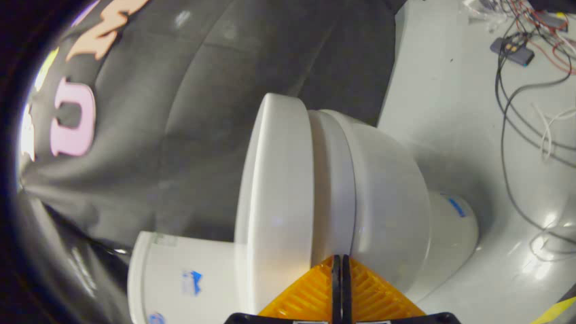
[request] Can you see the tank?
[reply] yes
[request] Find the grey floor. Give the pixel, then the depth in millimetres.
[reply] [451, 92], 458 mm
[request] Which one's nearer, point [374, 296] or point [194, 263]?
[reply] point [374, 296]
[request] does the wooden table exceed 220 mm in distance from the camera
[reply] No wooden table in view, so I can't say.
